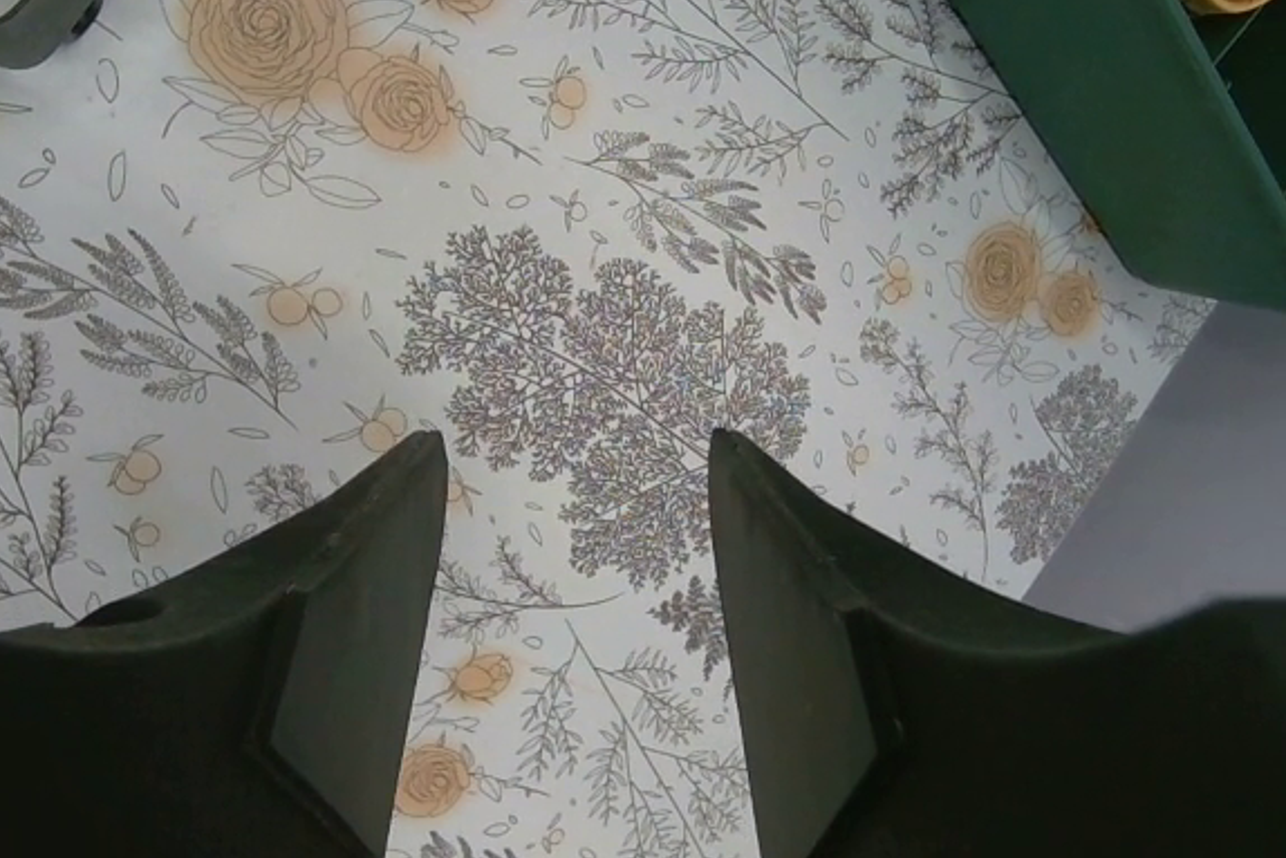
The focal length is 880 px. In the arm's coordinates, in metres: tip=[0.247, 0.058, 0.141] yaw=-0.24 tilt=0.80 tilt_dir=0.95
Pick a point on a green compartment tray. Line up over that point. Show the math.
Green compartment tray: pixel (1168, 113)
Spot straight below the gripper: (428, 344)
Gap right in the image ≈ 0.222 m
Gap up in the image ≈ 0.071 m
Image right, in the arm's axes = (cos(yaw), sin(yaw)) = (cos(-0.24), sin(-0.24)) = (0.971, -0.238)
Image up, in the arm's axes = (-sin(yaw), cos(yaw)) = (0.238, 0.971)
Move = gap right × image right + gap up × image up = 0.222 × (0.971, -0.238) + 0.071 × (0.238, 0.971) = (0.232, 0.016) m
New position = tip + move = (0.247, 0.058) + (0.232, 0.016) = (0.479, 0.074) m
Distance to move = √(0.232² + 0.016²) = 0.233 m
Lined up before moving (within 0.02 m)? 0.233 ≥ 0.02, so no
